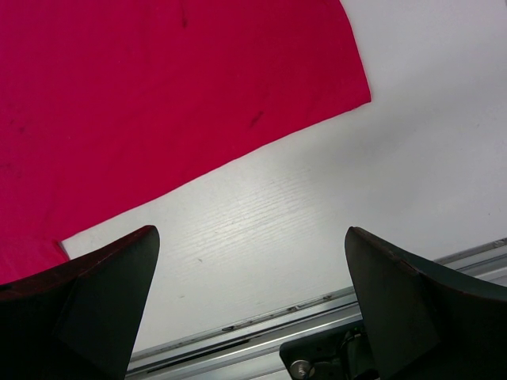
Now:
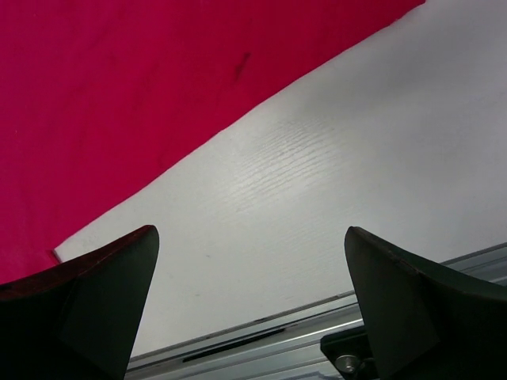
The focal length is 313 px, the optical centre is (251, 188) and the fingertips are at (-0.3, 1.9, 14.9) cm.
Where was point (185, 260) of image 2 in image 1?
[180, 262]
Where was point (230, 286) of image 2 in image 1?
[210, 292]
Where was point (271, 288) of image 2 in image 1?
[245, 295]
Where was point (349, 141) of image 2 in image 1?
[321, 180]
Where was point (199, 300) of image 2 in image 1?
[183, 301]
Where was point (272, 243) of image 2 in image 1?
[254, 253]
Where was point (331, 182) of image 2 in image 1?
[306, 207]
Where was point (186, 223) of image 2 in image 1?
[189, 229]
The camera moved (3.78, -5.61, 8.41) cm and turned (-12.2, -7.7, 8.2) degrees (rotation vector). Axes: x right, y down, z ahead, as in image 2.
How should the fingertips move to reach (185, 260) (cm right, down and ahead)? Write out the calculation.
Match in image 1: (180, 262)
Lens distortion: small
With the camera's turn undone = (180, 262) rotated by (12.2, 7.7, -8.2) degrees = (231, 199)
Shift in y = 199 − 260 = -61 px
Pixels from centre = 199 − 188 = 11 px
Depth = (focal length × move down − pixels from centre × move ahead) / shift = (313 × (-5.61) − 11 × 8.41) / (-61) = (-1755.93 − 92.51) / (-61) = -1848.44 / (-61) = 30.3 cm
Right of the camera = (x − centre x) × depth / focal length = (185 − 251) × 30.3 / 313 = -6.4 cm
Down from the camera = (y − centre y) × depth / focal length = (260 − 188) × 30.3 / 313 = 7.0 cm
Offset = (right, down, depth) − fingertips = (-6.4, 7.0, 30.3) − (-0.3, 1.9, 14.9) = (-6.1, 5.1, 15.4) cm
Between the fingers? no
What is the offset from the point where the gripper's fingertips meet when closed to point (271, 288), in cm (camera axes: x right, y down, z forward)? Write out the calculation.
Match in image 1: (245, 295)
Lens distortion: small
With the camera's turn undone = (245, 295) rotated by (12.2, 7.7, -8.2) degrees = (297, 222)
Shift in y = 222 − 288 = -66 px
Pixels from centre = 222 − 188 = 34 px
Depth = (focal length × move down − pixels from centre × move ahead) / shift = (313 × (-5.61) − 34 × 8.41) / (-66) = (-1755.93 − 285.94) / (-66) = -2041.87 / (-66) = 30.9 cm
Right of the camera = (x − centre x) × depth / focal length = (271 − 251) × 30.9 / 313 = 2.0 cm
Down from the camera = (y − centre y) × depth / focal length = (288 − 188) × 30.9 / 313 = 9.9 cm
Offset = (right, down, depth) − fingertips = (2.0, 9.9, 30.9) − (-0.3, 1.9, 14.9) = (2.3, 8.0, 16.0) cm
Between the fingers? no
